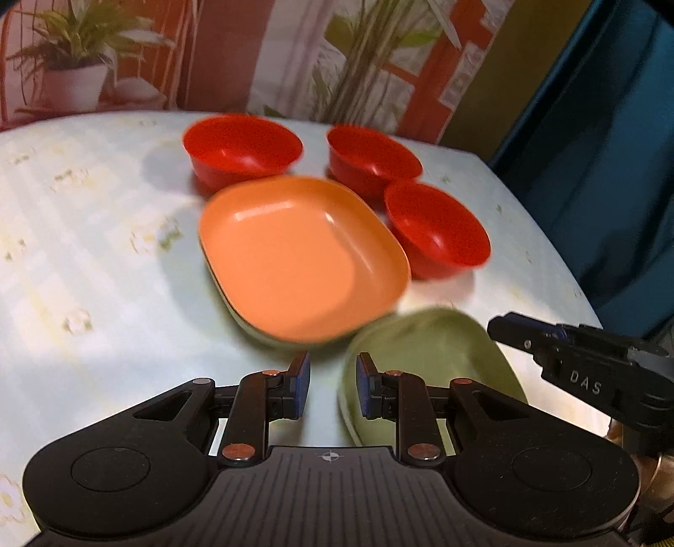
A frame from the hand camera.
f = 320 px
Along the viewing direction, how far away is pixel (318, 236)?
0.256 m

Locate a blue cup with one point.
not in frame

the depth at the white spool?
not in view

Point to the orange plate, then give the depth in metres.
(295, 256), 0.237 m

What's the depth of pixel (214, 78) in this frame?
0.393 m

